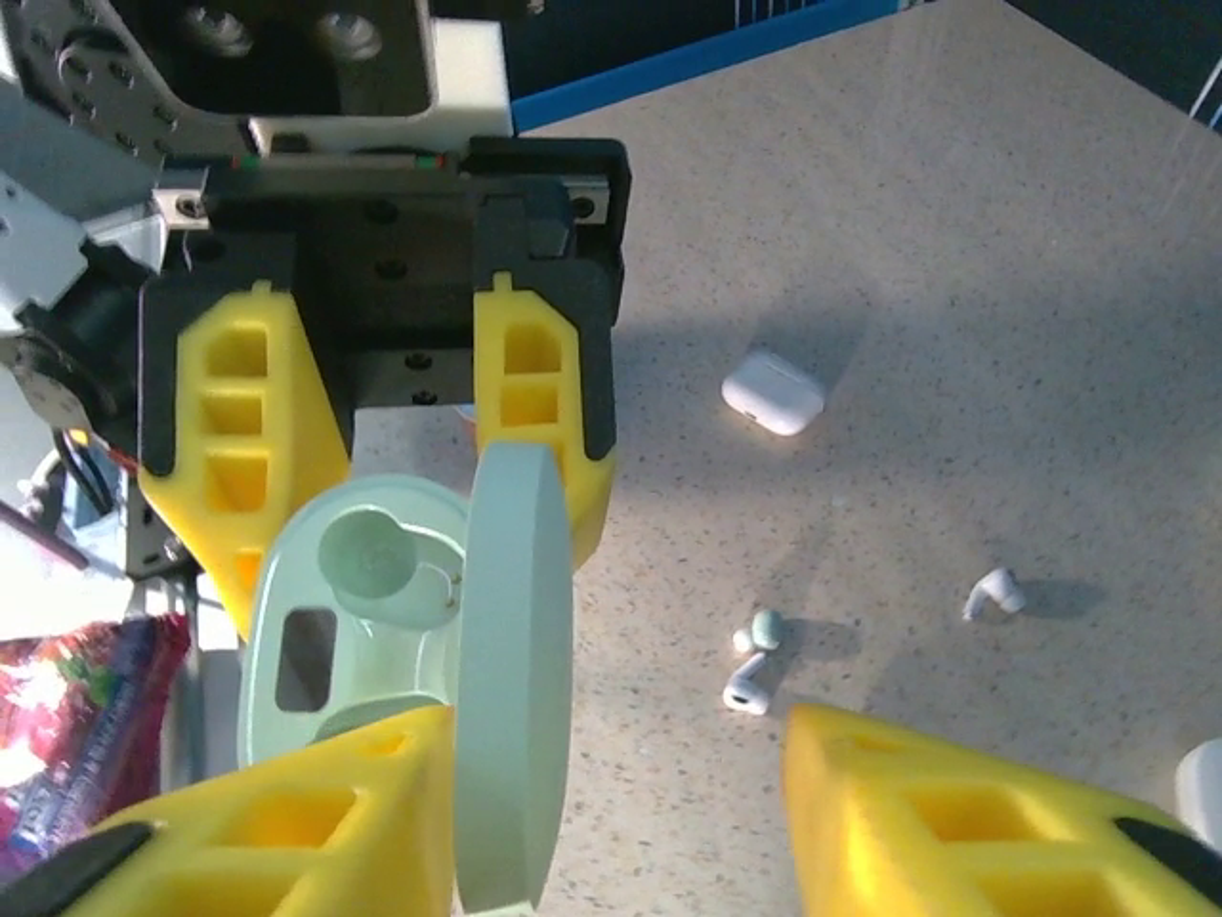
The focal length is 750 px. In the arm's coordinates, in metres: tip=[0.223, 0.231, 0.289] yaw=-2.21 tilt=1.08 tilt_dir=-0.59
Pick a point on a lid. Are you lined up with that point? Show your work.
Lid: at (516, 639)
Spot straight below the gripper: below the picture
Gap right in the picture ≈ -0.011 m
Gap up in the picture ≈ 0.006 m
Picture right, in the arm's axes = (cos(yaw), sin(yaw)) = (cos(-2.21), sin(-2.21)) = (-0.597, -0.803)
Picture up, in the arm's axes = (-sin(yaw), cos(yaw)) = (0.803, -0.597)
Move = gap right * picture right + gap up * picture up = -0.011 * (-0.597, -0.803) + 0.006 * (0.803, -0.597) = (0.011, 0.005) m
Goal = tip + move = (0.223, 0.231) + (0.011, 0.005) = (0.234, 0.236) m
Length of the move = sqrt(0.011^2 + 0.005^2) = 0.012 m
Lined up (within 0.02 m)? 0.012 < 0.02, so yes
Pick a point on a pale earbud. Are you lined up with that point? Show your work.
Pale earbud: at (999, 587)
Spot straight below the gripper: below the picture
Gap right in the picture ≈ 0.165 m
Gap up in the picture ≈ 0.141 m
Picture right, in the arm's axes = (cos(yaw), sin(yaw)) = (cos(-2.21), sin(-2.21)) = (-0.597, -0.803)
Picture up, in the arm's axes = (-sin(yaw), cos(yaw)) = (0.803, -0.597)
Move = gap right * picture right + gap up * picture up = 0.165 * (-0.597, -0.803) + 0.141 * (0.803, -0.597) = (0.015, -0.217) m
Goal = tip + move = (0.223, 0.231) + (0.015, -0.217) = (0.238, 0.014) m
Length of the move = sqrt(0.015^2 + (-0.217)^2) = 0.218 m
Lined up (within 0.02 m)? 0.218 >= 0.02, so no
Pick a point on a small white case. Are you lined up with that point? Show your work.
Small white case: at (766, 390)
Spot straight below the gripper: below the picture
Gap right in the picture ≈ 0.065 m
Gap up in the picture ≈ 0.274 m
Picture right, in the arm's axes = (cos(yaw), sin(yaw)) = (cos(-2.21), sin(-2.21)) = (-0.597, -0.803)
Picture up, in the arm's axes = (-sin(yaw), cos(yaw)) = (0.803, -0.597)
Move = gap right * picture right + gap up * picture up = 0.065 * (-0.597, -0.803) + 0.274 * (0.803, -0.597) = (0.181, -0.216) m
Goal = tip + move = (0.223, 0.231) + (0.181, -0.216) = (0.404, 0.015) m
Length of the move = sqrt(0.181^2 + (-0.216)^2) = 0.282 m
Lined up (within 0.02 m)? 0.282 >= 0.02, so no
